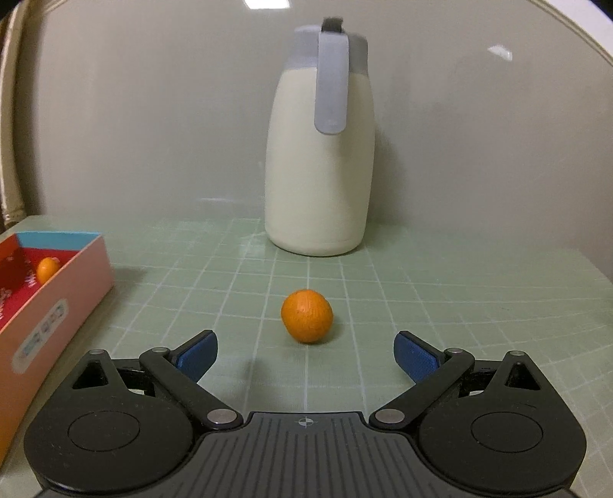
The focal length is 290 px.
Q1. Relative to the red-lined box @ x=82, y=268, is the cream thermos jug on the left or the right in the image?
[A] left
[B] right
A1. B

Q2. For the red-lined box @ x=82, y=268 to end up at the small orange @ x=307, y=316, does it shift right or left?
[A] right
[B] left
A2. A

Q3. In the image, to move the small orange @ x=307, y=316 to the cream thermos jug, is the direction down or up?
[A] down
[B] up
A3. B

